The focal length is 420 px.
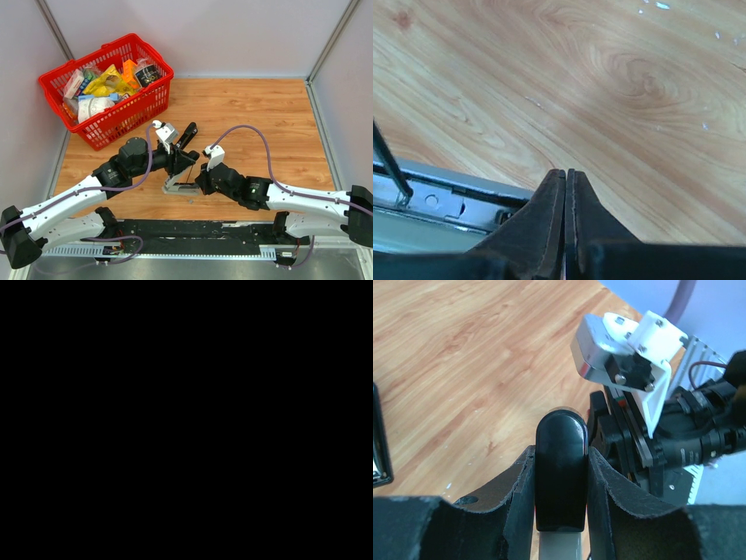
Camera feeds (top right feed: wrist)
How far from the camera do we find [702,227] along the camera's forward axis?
0.237 meters

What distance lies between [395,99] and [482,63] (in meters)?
0.079

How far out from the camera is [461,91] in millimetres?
300

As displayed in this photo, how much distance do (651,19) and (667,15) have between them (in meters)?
0.010

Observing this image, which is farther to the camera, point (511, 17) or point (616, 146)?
point (511, 17)

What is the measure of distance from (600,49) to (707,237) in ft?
0.429

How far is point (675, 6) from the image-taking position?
251 millimetres

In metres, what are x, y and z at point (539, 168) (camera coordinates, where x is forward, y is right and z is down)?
(0.275, -0.013, 0.018)

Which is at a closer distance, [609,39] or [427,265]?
[427,265]

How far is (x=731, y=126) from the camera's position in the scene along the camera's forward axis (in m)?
0.235

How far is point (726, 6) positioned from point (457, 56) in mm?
184

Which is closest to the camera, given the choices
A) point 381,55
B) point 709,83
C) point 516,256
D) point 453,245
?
point 516,256

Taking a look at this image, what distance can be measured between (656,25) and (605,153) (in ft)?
0.278

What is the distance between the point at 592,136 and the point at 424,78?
139 millimetres

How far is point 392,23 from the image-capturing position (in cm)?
32.7

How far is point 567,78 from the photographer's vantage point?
0.272 meters

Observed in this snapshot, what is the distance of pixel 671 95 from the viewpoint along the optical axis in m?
0.248

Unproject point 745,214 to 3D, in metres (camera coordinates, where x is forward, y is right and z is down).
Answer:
(0.230, 0.104, 0.041)

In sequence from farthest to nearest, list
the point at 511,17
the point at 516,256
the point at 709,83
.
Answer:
the point at 511,17 → the point at 709,83 → the point at 516,256

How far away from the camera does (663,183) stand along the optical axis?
247 mm

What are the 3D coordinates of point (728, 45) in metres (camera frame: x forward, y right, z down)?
(0.239, 0.098, -0.055)

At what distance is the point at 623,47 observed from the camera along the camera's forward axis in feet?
0.855

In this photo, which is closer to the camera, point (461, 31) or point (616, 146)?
point (616, 146)
